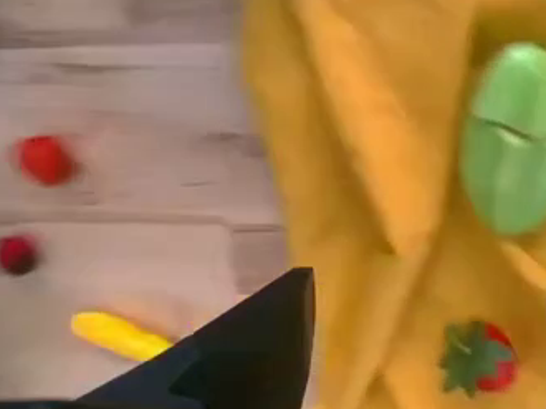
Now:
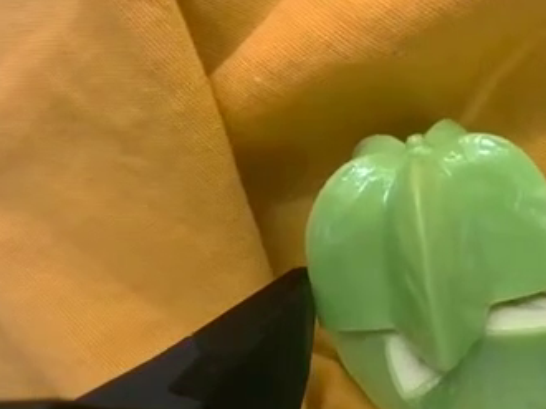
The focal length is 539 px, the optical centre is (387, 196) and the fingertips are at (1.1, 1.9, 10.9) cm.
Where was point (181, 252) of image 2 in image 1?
[424, 67]
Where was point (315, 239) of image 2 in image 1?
[488, 77]
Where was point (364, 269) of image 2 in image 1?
[506, 96]
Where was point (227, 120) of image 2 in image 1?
[479, 7]
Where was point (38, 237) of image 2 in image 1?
[357, 40]
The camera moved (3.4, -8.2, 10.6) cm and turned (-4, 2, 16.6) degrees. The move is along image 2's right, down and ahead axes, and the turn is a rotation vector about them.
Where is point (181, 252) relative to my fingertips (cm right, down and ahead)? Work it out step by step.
Same point in image 1: (424, 67)
Lens distortion: small
With the camera's turn undone = (424, 67) rotated by (4, -2, -16.6) degrees = (361, 24)
Parallax in y = 24 - 252 = -228 px
Pixels from centre = 24 - 196 = -172 px
Depth = (focal length * move down - pixels from centre * move ahead) / parallax = (539 * (-8.2) - (-172) * 10.6) / (-228) = (-4419.8 - (-1823.2)) / (-228) = -2596.6 / (-228) = 11.4 cm
Right of the camera = (x - centre x) * depth / focal length = (181 - 387) * 11.4 / 539 = -4.4 cm
Down from the camera = (y - centre y) * depth / focal length = (252 - 196) * 11.4 / 539 = 1.2 cm
Offset = (right, down, depth) - fingertips = (-4.4, 1.2, 11.4) - (1.1, 1.9, 10.9) = (-5.5, -0.7, 0.5) cm
Between the fingers? no
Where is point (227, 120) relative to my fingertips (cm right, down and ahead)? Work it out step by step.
Same point in image 1: (479, 7)
Lens distortion: small
With the camera's turn undone = (479, 7) rotated by (4, -2, -16.6) degrees = (398, -52)
Parallax in y = -52 - 120 = -172 px
Pixels from centre = -52 - 196 = -248 px
Depth = (focal length * move down - pixels from centre * move ahead) / parallax = (539 * (-8.2) - (-248) * 10.6) / (-172) = (-4419.8 - (-2628.8)) / (-172) = -1791 / (-172) = 10.4 cm
Right of the camera = (x - centre x) * depth / focal length = (227 - 387) * 10.4 / 539 = -3.1 cm
Down from the camera = (y - centre y) * depth / focal length = (120 - 196) * 10.4 / 539 = -1.5 cm
Offset = (right, down, depth) - fingertips = (-3.1, -1.5, 10.4) - (1.1, 1.9, 10.9) = (-4.2, -3.4, -0.5) cm
Between the fingers? no
